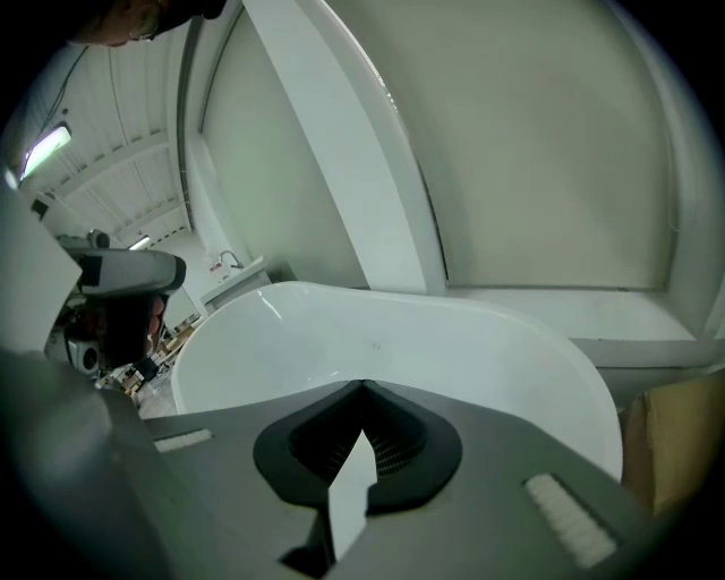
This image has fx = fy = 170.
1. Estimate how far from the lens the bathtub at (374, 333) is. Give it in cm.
62 cm.
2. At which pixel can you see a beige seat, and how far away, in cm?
I can't see the beige seat here.
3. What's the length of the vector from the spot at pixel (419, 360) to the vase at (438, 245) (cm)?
I don't see the vase anywhere in the frame.
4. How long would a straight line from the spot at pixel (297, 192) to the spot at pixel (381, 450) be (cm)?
99 cm.
